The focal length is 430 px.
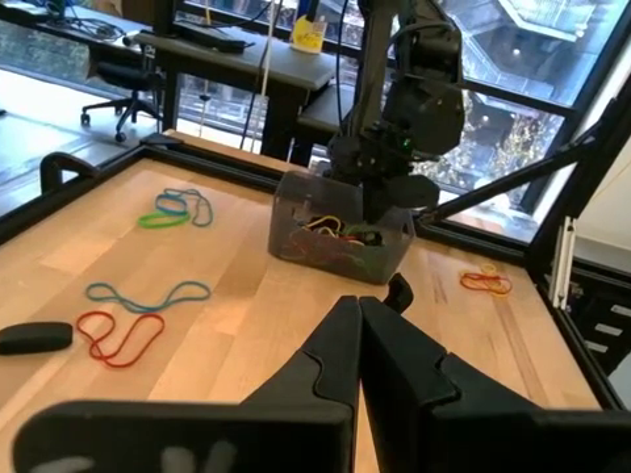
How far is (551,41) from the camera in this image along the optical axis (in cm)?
300.0

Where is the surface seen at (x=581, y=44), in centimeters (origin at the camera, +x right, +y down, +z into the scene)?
(184.3, -133.4, 298.1)

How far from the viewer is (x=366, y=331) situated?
0.09 m

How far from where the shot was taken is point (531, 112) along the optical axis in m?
3.23

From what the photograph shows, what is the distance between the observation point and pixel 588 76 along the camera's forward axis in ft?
10.06

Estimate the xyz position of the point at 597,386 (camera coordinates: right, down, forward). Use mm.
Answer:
(341, 182, 516)

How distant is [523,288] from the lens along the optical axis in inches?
27.21

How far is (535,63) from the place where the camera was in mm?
3082

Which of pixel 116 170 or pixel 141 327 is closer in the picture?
pixel 141 327

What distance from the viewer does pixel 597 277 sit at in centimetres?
74.9

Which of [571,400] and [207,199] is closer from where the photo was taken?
[571,400]

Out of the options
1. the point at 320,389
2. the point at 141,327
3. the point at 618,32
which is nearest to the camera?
the point at 320,389

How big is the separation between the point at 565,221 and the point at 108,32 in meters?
2.00

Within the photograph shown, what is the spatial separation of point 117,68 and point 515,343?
297.7cm

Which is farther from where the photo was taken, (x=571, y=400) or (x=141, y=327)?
(x=571, y=400)

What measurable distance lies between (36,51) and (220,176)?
356.1 cm

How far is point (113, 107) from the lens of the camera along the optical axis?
3.09 m

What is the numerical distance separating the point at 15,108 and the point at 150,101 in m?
0.93

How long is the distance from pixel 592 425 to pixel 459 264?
706 millimetres

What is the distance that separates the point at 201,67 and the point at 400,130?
2.225 ft

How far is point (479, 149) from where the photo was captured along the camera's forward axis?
340.0 centimetres

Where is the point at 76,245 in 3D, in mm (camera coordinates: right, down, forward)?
(-285, 10, 499)

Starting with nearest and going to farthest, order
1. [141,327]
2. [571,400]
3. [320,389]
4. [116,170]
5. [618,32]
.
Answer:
[320,389] < [141,327] < [571,400] < [116,170] < [618,32]
